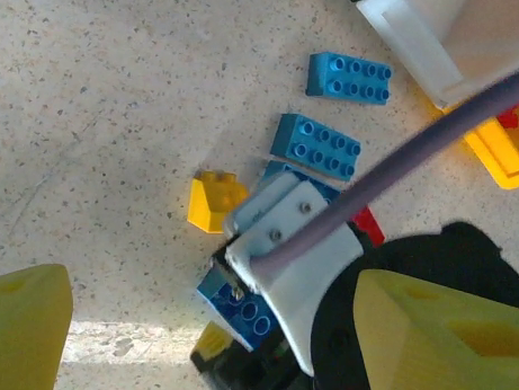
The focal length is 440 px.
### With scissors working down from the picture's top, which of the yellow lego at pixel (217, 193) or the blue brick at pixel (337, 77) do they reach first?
the blue brick

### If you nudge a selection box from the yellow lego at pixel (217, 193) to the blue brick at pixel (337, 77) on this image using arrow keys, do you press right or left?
right

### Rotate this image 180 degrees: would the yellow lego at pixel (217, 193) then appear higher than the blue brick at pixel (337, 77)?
yes

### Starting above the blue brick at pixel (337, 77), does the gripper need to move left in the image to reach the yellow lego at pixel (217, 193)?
yes

